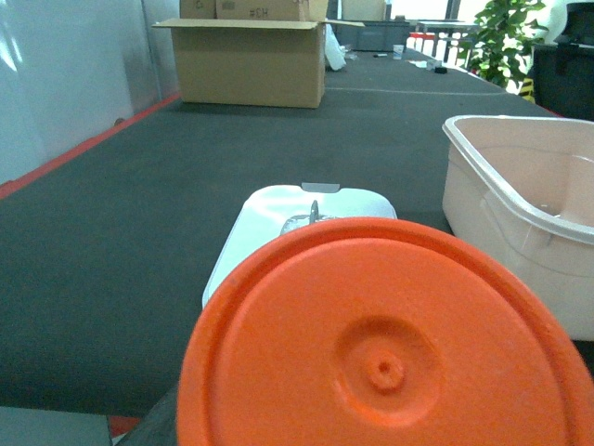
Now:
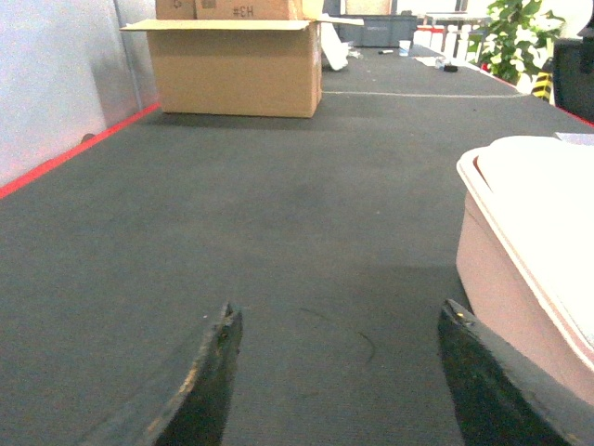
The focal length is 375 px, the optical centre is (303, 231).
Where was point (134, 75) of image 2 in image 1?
[156, 69]
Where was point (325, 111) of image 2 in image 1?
[328, 104]
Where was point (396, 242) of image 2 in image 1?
[396, 195]
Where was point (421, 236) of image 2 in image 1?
[416, 192]
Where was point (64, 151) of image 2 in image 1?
[102, 132]
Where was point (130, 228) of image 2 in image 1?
[177, 185]
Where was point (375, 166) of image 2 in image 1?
[376, 145]
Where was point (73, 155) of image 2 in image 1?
[111, 134]
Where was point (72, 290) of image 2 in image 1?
[142, 224]
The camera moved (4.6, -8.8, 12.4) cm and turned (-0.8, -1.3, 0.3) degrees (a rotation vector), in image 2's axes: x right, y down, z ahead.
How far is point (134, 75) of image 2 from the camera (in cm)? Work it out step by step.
Match in image 1: (156, 69)
Lens distortion: small
With the camera's turn undone = (156, 69) rotated by (0.8, 1.3, -0.3) degrees = (164, 65)
Shift in x = 164 − 134 = 30 px
Pixels from centre = 164 − 303 = -139 px
Depth = (focal length × move right − pixels from centre × move ahead) ÷ shift = (375 × 4.6 − (-139) × 12.4) ÷ 30 = (1725 − (-1723.6)) ÷ 30 = 3448.6 ÷ 30 = 115.0 cm
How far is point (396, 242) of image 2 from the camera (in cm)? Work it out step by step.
Match in image 1: (396, 195)
Lens distortion: small
With the camera's turn undone = (396, 195) rotated by (0.8, 1.3, -0.3) degrees = (405, 189)
Shift in y = 189 − 242 = -53 px
Pixels from centre = 189 − 231 = -42 px
Depth = (focal length × move down − pixels from centre × move ahead) ÷ shift = (375 × (-8.8) − (-42) × 12.4) ÷ (-53) = (-3300 − (-520.8)) ÷ (-53) = -2779.2 ÷ (-53) = 52.4 cm
